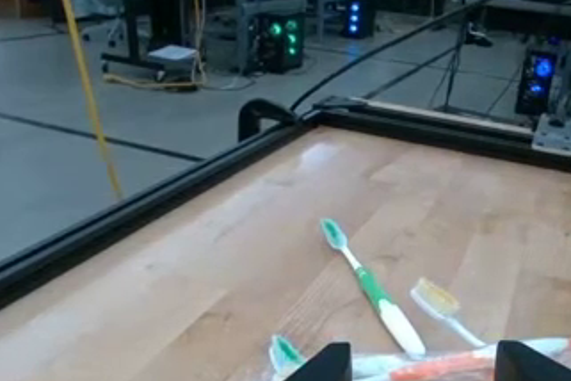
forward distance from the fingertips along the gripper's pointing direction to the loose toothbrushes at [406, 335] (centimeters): 23.5
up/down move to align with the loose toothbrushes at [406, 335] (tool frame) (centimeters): down 11.5
